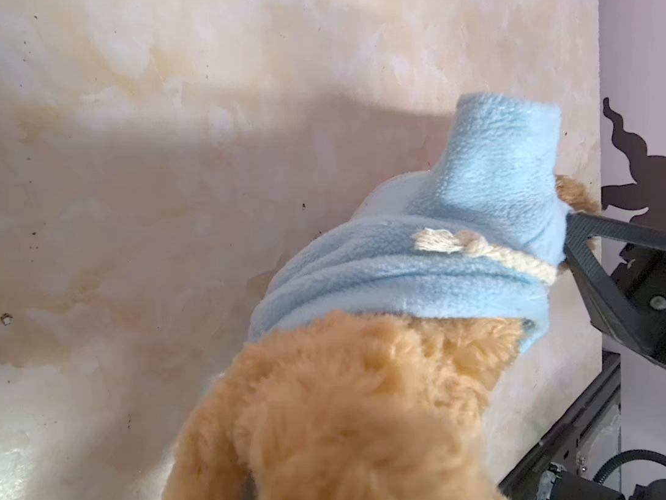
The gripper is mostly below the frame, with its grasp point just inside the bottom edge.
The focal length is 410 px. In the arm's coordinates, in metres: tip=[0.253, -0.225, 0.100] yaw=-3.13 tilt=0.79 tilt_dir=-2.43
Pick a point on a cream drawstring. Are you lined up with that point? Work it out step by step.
Cream drawstring: pixel (431, 240)
Going straight down, the gripper lands at: (141, 381)
Offset right in the image ≈ 0.056 m
Offset up in the image ≈ 0.052 m
Image right, in the arm's axes = (cos(yaw), sin(yaw)) = (cos(-3.13), sin(-3.13)) = (-1.000, -0.012)
Image up, in the arm's axes = (-sin(yaw), cos(yaw)) = (0.012, -1.000)
Move = offset right × image right + offset up × image up = 0.056 × (-1.000, -0.012) + 0.052 × (0.012, -1.000) = (-0.055, -0.053) m
Goal = tip + move = (0.253, -0.225) + (-0.055, -0.053) = (0.198, -0.278) m
Distance to move = √((-0.055)² + (-0.053)²) = 0.076 m
Lined up (within 0.02 m)? 0.076 ≥ 0.02, so no
